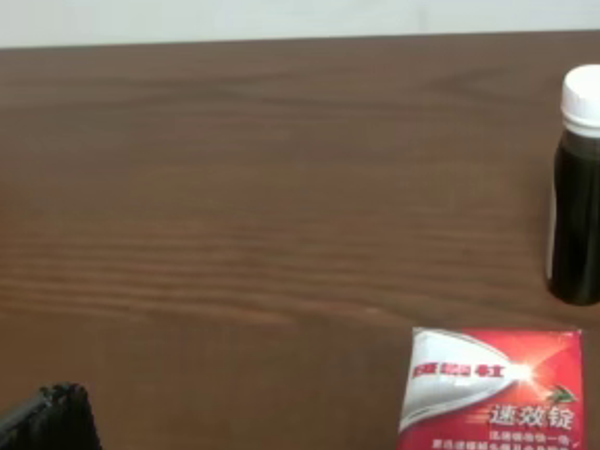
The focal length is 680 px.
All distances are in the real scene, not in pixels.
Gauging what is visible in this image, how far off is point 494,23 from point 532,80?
0.089 meters

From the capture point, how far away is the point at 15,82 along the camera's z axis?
61.4 centimetres

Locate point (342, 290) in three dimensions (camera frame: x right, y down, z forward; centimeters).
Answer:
(2.3, 3.3, 35.3)

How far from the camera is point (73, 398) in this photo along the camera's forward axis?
0.099 m

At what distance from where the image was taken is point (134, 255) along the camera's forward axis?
1.319 feet

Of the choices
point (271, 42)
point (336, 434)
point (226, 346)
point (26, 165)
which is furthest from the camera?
point (271, 42)

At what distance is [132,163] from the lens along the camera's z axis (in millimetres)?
480

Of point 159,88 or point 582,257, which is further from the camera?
point 159,88

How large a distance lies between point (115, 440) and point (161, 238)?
133 millimetres

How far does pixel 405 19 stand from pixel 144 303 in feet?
1.118

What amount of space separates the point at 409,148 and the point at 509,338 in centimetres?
23.0

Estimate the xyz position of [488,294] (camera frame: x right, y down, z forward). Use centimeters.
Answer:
(9.5, 3.5, 33.3)

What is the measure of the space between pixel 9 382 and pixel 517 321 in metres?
0.240

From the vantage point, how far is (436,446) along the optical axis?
208 millimetres

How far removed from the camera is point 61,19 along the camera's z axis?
2.115 feet

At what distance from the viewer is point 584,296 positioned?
31.4 cm

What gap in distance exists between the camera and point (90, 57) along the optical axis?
634mm

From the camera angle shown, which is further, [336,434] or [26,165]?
[26,165]

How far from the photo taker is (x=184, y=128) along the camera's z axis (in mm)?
510

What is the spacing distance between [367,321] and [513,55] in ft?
0.990

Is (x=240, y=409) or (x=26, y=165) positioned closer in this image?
(x=240, y=409)

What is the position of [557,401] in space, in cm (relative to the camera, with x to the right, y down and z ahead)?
(8.3, 5.7, 21.1)

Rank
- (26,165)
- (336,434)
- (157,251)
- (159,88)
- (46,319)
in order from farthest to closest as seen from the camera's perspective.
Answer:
(159,88) > (26,165) > (157,251) > (46,319) > (336,434)
